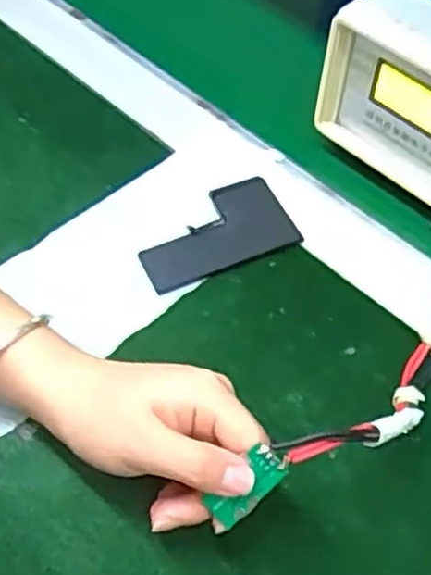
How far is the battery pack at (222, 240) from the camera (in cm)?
45.5
